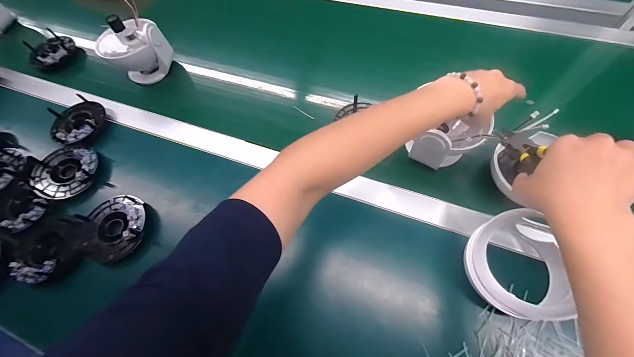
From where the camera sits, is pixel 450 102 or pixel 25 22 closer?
pixel 450 102

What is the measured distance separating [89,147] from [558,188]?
2.206 feet

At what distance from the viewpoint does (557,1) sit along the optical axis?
585mm

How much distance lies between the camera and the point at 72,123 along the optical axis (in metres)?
0.529

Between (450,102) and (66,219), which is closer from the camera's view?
(450,102)

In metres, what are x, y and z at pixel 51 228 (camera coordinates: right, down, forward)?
(-0.419, 0.078, 0.435)

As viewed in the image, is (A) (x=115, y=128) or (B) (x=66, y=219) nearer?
(B) (x=66, y=219)

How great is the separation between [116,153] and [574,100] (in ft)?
3.290

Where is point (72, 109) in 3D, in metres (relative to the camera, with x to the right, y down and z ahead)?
(-0.473, -0.134, 0.535)

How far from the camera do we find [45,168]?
0.478 meters

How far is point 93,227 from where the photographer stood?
16.82 inches

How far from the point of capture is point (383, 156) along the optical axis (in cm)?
28.2

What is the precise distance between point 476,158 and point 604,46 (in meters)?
0.399

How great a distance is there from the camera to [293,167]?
0.243 m

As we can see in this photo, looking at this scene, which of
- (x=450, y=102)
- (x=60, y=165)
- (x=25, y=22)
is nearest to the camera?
(x=450, y=102)

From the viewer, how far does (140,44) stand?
0.504 metres

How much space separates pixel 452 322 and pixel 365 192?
0.245 m

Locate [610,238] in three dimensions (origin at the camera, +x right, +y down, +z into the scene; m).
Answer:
(0.211, 0.043, 0.198)

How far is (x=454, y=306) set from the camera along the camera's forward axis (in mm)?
355

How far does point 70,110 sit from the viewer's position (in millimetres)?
532

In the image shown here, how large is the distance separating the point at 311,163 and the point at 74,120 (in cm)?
54.5

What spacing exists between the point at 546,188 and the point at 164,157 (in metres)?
0.649

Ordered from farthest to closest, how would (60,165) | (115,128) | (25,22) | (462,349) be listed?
(25,22) > (115,128) > (60,165) > (462,349)
